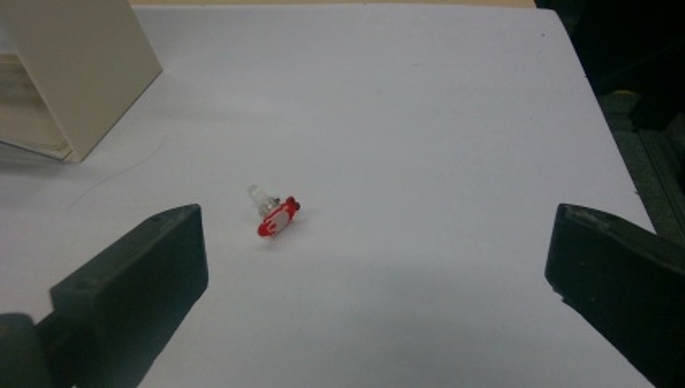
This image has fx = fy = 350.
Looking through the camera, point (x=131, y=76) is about 0.299 m away.
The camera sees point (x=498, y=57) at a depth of 0.319 m.
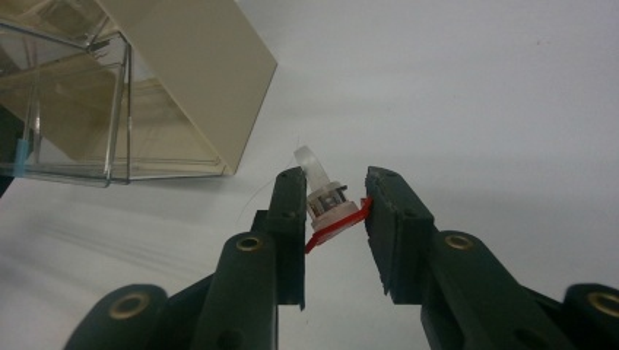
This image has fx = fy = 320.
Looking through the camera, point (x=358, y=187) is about 0.211 m away.
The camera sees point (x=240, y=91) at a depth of 0.270 m.
